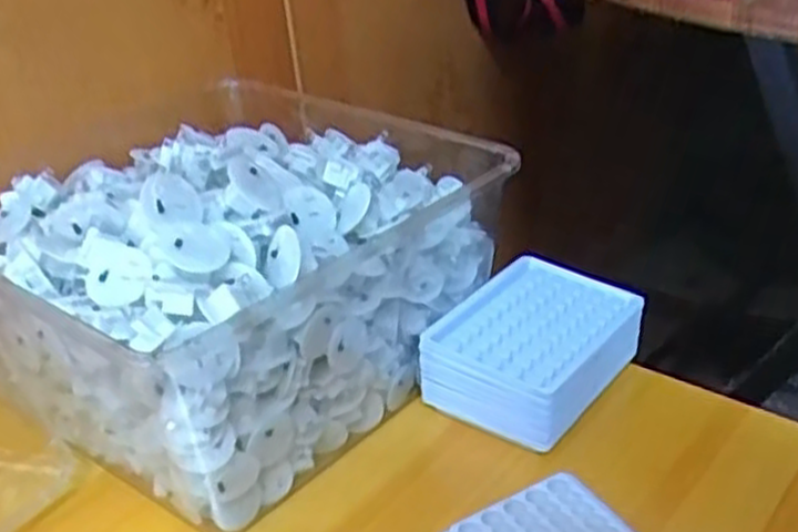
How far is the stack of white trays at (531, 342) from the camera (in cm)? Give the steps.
Opposite edges: (443, 316), (609, 386)
Real size ≈ 12.1 cm
Apparent size = √((609 - 443)² + (386 - 316)²) = 180 px
Focal length ≈ 870 px
Depth = focal length · real size / apparent size = 870 · 12.1 / 180 = 58.5 cm
